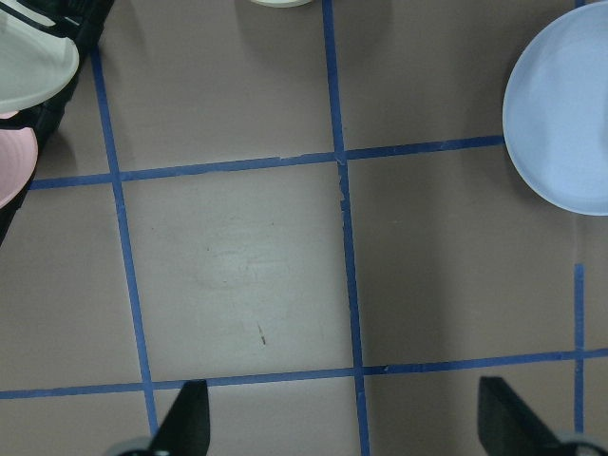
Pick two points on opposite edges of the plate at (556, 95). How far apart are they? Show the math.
Physical size ≈ 17.4 cm
Edges: (555, 21), (555, 204)
Size in pixels = 204 − 21 = 183 px
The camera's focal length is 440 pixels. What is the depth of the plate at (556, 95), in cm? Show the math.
Depth = focal length × physical size ÷ size in pixels = 440 × 17.4 ÷ 183 = 41.8 cm
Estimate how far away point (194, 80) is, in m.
0.451
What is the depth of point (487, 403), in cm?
13.8
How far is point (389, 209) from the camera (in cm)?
46.5
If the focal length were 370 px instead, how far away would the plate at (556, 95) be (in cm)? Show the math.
Depth = focal length × physical size ÷ size in pixels = 370 × 17.4 ÷ 183 = 35.2 cm
